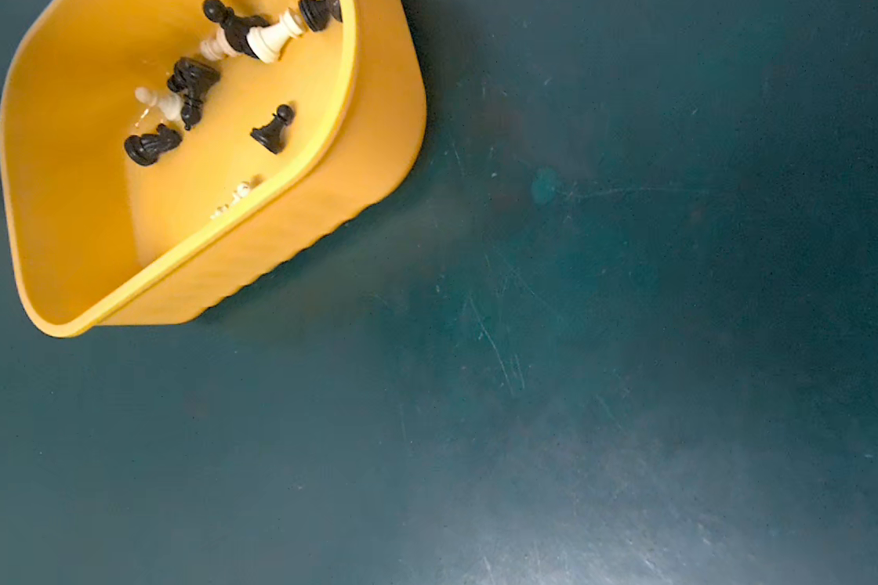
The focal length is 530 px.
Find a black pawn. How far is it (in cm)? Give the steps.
Pixel: (146, 146)
Edge pixels: (127, 155), (180, 135)
Apparent span = √((180 - 127)² + (155 - 135)²) = 57 px
Real span ≈ 3.5 cm
Distance = focal length × real span / apparent span = 530 × 3.5 / 57 = 32.5 cm
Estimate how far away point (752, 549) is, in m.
0.193
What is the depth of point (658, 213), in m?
0.213
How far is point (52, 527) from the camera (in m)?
0.381
